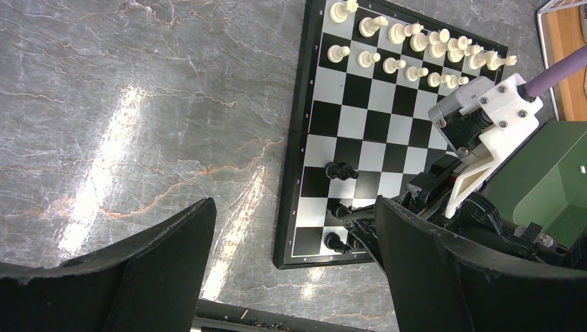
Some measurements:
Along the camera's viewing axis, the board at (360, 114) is 31 centimetres out.
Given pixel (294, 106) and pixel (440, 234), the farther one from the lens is pixel (294, 106).
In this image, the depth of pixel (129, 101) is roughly 24 centimetres.
